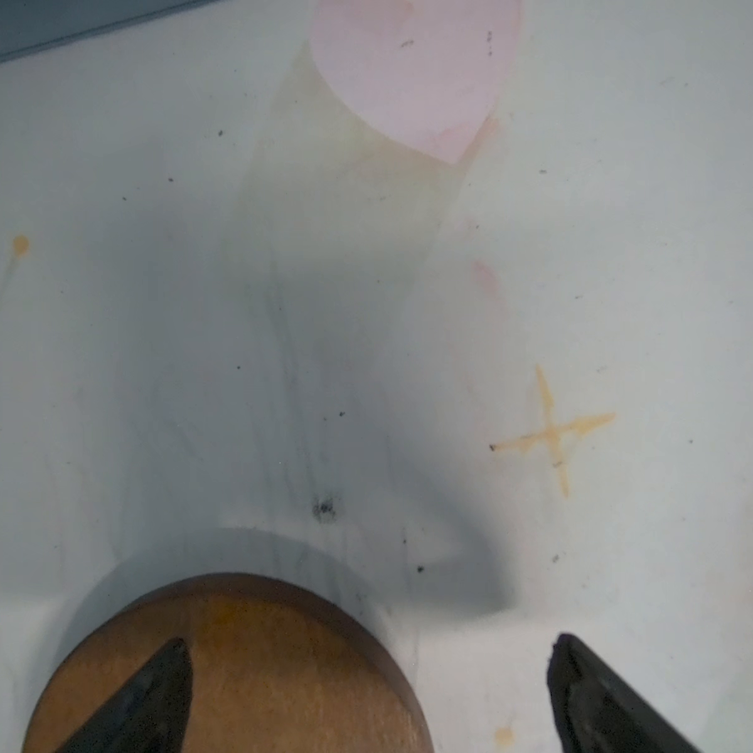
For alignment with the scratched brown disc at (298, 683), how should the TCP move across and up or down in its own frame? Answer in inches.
0.6 inches left / 0.6 inches down
